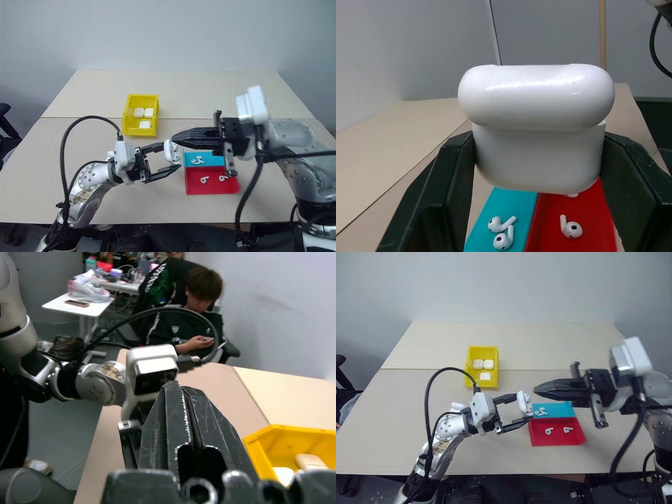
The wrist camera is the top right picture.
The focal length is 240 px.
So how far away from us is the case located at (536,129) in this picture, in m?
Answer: I'd estimate 0.080 m.
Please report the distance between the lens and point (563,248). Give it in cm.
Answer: Point (563,248) sits about 21.8 cm away.
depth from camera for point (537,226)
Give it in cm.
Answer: The depth is 22.7 cm.
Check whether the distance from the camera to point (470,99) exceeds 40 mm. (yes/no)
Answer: yes
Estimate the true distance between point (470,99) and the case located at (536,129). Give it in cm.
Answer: I get 2.4 cm.
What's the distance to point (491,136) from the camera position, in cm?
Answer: 8.9 cm, roughly.
